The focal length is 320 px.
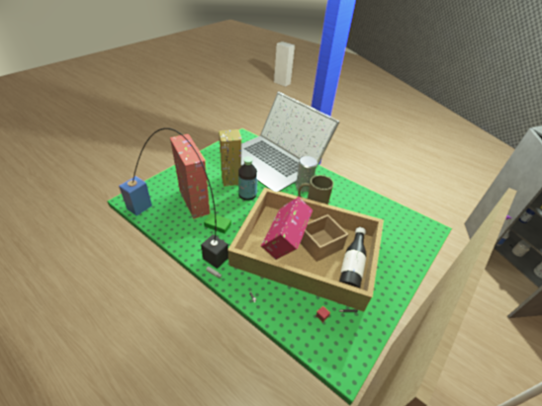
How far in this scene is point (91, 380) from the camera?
143.5 cm

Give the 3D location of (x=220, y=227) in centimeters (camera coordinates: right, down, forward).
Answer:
(-16.5, 8.0, 103.0)

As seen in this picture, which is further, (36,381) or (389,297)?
(36,381)

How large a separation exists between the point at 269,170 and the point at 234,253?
0.49m

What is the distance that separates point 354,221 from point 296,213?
0.23 m

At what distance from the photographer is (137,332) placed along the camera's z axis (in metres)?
1.62

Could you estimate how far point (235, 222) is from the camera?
1084mm

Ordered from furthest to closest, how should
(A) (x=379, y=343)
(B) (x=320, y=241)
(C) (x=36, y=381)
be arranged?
(C) (x=36, y=381) > (B) (x=320, y=241) > (A) (x=379, y=343)

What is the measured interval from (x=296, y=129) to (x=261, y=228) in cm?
51.3

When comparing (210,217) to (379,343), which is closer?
(379,343)

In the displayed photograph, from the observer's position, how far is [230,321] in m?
1.70

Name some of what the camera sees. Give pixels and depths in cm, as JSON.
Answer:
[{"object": "box", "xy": [287, 229], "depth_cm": 89.4}, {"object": "laptop", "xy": [288, 141], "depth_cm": 139.4}, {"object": "bin", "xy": [323, 235], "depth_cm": 105.8}, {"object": "bottle", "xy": [354, 261], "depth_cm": 91.5}]

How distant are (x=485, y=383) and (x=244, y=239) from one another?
4.807 ft

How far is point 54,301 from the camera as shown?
1.71m

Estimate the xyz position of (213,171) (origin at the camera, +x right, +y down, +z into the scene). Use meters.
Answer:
(-0.233, -0.127, 1.288)

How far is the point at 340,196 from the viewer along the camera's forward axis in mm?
1224

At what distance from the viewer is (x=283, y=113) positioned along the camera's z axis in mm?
1406

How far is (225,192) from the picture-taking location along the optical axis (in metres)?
1.20
